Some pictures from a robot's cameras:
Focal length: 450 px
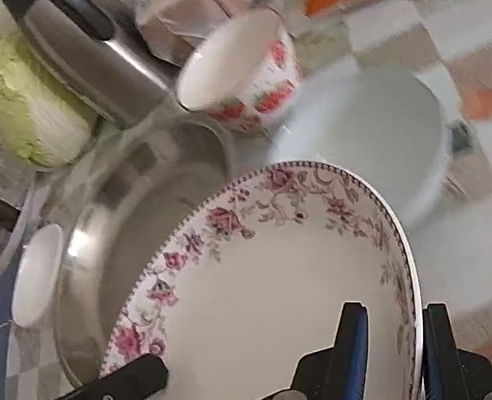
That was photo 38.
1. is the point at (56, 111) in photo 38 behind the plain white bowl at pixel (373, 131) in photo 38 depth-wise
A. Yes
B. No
A
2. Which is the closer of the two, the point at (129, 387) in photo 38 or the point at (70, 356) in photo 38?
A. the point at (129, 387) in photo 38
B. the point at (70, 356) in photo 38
A
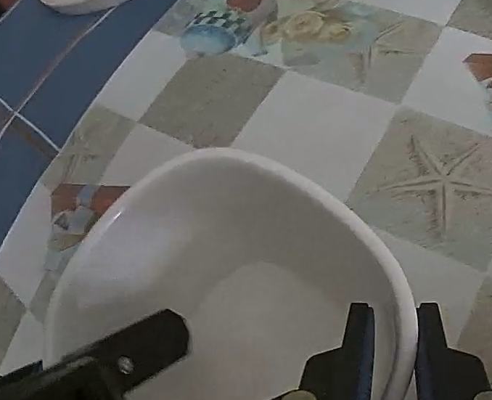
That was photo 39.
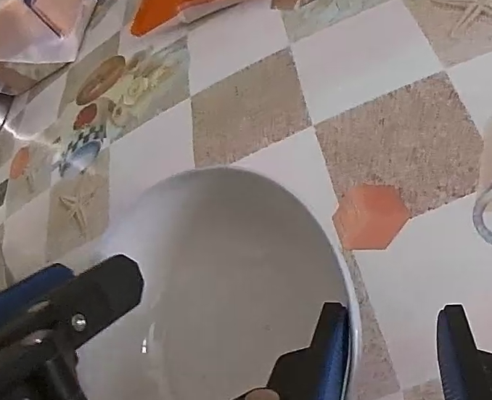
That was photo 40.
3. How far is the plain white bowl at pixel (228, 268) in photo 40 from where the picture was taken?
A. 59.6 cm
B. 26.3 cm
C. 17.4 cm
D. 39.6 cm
C
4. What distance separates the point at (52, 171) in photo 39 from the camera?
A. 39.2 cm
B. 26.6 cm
B
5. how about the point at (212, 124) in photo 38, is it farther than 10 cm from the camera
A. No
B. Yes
B
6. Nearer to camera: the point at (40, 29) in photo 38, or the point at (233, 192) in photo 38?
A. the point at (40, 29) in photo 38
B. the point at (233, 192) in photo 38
B
